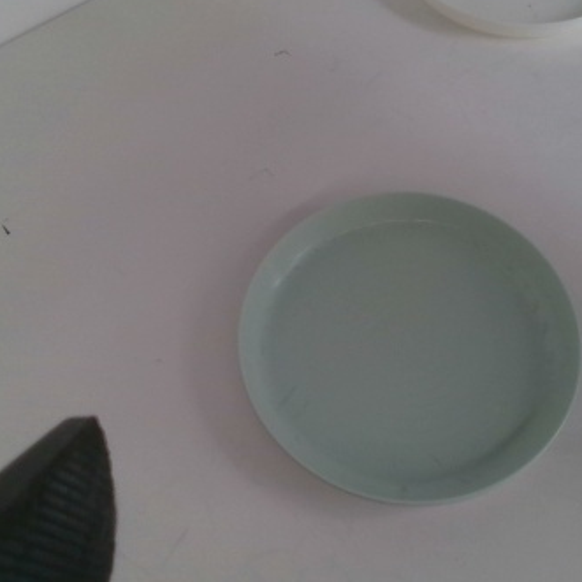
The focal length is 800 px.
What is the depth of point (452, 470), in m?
0.422
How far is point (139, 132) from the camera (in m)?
0.566
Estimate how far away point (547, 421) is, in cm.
42.7
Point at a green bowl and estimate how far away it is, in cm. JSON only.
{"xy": [410, 343], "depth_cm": 46.5}
